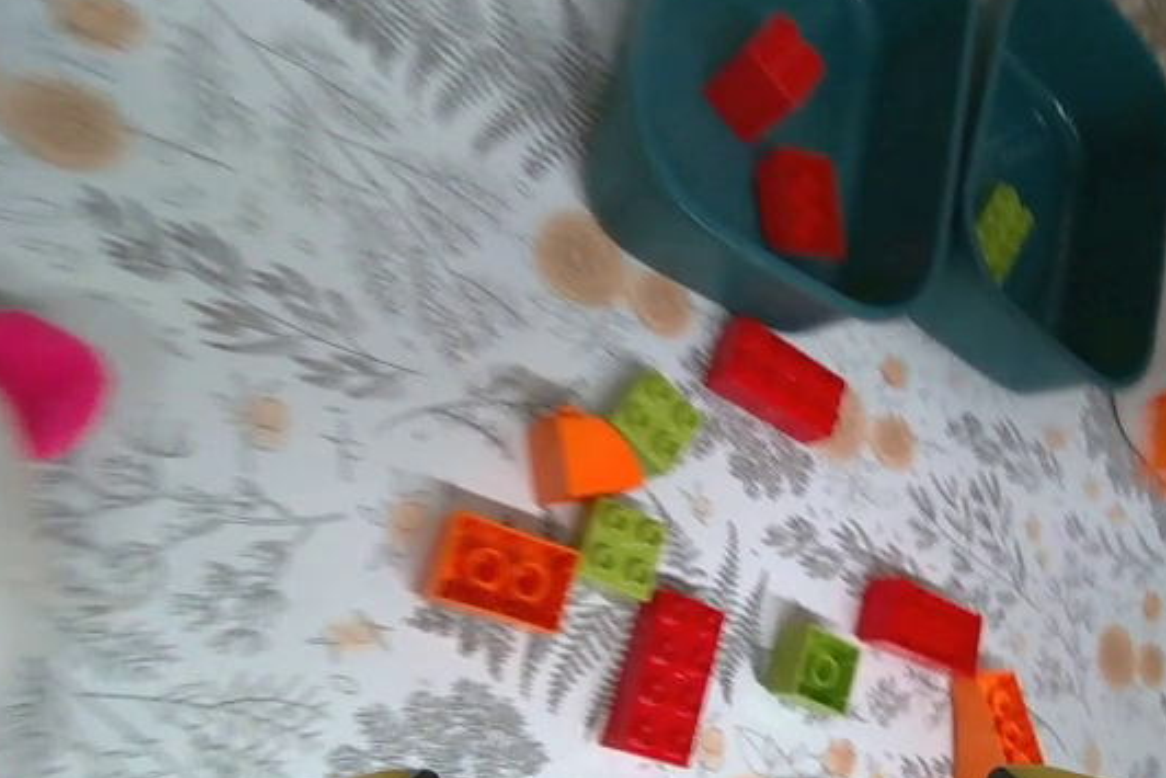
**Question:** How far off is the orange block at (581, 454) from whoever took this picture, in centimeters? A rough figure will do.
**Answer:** Maybe 31 cm.

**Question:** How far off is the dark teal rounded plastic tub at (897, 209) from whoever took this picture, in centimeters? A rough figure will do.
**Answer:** Maybe 41 cm.

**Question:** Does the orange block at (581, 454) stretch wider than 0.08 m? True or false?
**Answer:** False.

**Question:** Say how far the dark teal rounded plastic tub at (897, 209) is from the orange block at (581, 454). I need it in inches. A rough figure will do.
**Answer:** It's about 8 in.

